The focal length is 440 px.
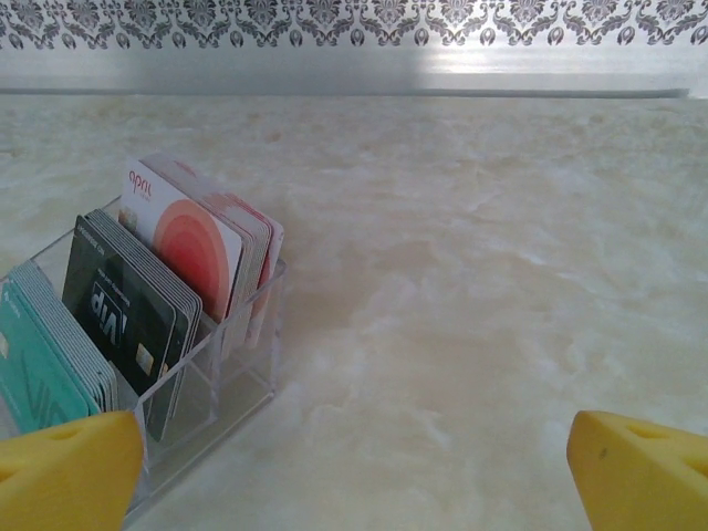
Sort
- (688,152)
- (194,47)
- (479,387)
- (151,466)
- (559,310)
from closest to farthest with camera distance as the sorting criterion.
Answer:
(151,466)
(479,387)
(559,310)
(688,152)
(194,47)

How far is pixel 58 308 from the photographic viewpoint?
0.533 feet

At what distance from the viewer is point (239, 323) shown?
160mm

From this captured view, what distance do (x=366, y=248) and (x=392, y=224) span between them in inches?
1.09

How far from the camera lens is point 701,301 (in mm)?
221

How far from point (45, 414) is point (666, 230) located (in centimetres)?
32.7

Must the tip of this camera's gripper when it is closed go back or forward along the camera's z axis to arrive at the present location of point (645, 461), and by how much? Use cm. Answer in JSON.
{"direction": "back", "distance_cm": 2.2}

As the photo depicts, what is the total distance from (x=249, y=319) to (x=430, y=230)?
143 millimetres

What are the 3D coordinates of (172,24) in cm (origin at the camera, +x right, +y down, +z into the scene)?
(-17.5, -23.6, 41.5)

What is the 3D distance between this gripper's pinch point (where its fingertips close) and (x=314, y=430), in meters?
0.10

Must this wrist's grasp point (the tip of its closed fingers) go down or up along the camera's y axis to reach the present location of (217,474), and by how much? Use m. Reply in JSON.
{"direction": "down", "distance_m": 0.045}

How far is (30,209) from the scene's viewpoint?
1.005 feet

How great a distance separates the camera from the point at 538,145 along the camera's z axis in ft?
1.10

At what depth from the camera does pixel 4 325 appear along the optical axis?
178 mm

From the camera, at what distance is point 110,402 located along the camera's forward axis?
0.14 metres

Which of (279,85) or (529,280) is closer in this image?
(529,280)

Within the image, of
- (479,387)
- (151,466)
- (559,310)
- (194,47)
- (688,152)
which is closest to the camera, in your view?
(151,466)

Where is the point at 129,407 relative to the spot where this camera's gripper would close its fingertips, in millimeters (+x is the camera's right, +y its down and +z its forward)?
(-72, 8, 44)

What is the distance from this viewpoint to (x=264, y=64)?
432mm

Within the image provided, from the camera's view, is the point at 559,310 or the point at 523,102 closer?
the point at 559,310

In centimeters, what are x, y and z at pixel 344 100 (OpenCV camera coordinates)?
(-0.9, -16.1, 41.0)

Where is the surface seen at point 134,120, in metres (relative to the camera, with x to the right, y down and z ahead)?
(-0.203, -0.139, 0.399)

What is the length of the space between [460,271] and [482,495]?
11.7 centimetres

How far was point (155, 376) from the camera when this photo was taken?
0.16 m

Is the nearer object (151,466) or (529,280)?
(151,466)

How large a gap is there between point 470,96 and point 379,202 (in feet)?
0.66

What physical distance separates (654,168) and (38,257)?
41.7 centimetres
